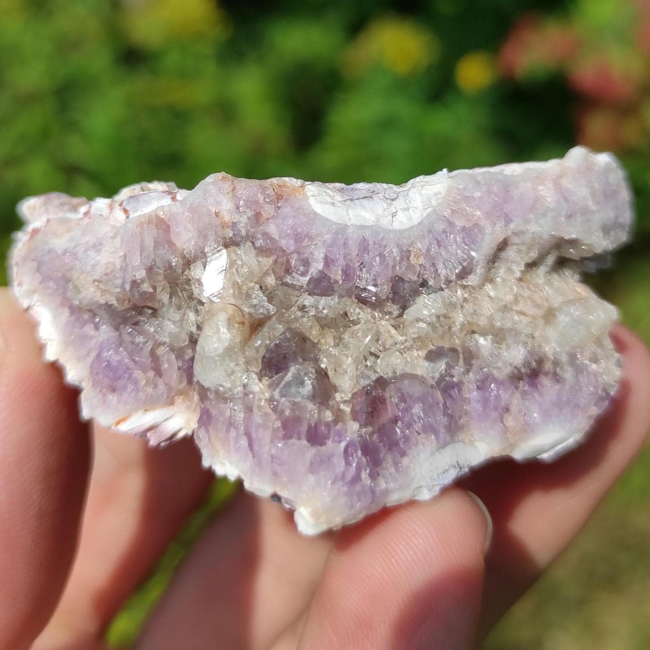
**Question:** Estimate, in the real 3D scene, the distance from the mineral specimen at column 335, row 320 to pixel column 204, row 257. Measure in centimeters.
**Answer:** About 1.5 centimeters.

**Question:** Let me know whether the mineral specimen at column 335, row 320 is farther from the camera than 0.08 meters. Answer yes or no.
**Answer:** Yes

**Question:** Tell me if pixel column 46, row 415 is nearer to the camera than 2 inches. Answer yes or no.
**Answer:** No

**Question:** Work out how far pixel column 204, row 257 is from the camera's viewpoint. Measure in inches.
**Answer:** It's roughly 3.8 inches from the lens.

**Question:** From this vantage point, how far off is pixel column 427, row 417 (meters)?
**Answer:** It's 0.099 meters away.

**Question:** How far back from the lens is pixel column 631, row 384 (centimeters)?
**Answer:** Maybe 12.2 centimeters.

